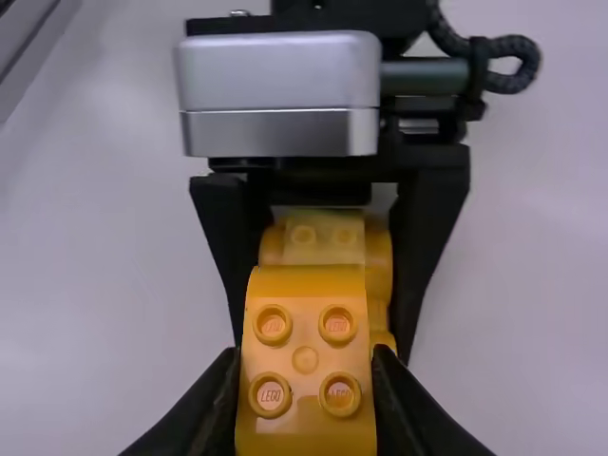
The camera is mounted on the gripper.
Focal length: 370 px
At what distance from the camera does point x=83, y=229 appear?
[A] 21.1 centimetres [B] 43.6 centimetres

[A] 21.1 centimetres

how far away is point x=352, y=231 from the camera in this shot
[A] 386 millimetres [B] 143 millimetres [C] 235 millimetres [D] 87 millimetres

[B] 143 millimetres

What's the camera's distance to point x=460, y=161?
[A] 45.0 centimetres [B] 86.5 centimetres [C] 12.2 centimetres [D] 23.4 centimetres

[C] 12.2 centimetres

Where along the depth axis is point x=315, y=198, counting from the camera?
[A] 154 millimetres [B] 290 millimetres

[A] 154 millimetres

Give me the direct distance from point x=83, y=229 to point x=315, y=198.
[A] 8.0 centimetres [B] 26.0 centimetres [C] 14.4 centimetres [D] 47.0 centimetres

[C] 14.4 centimetres

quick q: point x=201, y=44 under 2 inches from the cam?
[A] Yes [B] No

[B] No

